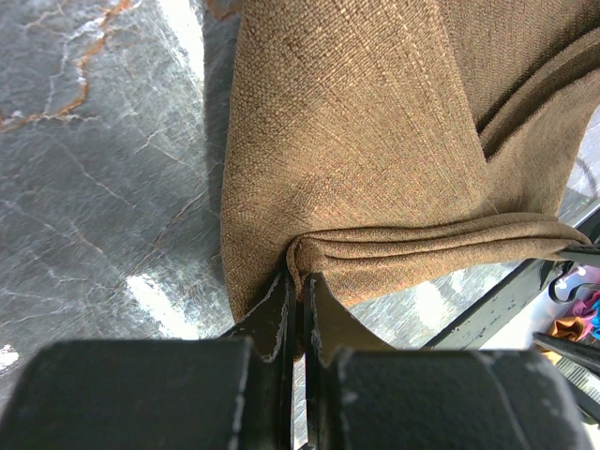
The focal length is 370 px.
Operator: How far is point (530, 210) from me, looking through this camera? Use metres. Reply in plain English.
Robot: Point (530, 210) has a depth from the camera of 0.227 m.
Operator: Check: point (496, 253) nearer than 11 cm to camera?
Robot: no
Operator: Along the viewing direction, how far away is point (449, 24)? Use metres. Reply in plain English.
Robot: From the viewpoint of this photo, point (449, 24) is 0.129 m away.
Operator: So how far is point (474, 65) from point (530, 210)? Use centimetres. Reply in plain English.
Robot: Measured point to point, point (474, 65) and point (530, 210) are 12.1 cm apart.
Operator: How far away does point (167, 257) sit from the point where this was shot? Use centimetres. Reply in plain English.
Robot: Along the camera's viewing axis, point (167, 257) is 11.5 cm out.
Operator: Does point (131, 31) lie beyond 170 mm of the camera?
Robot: no
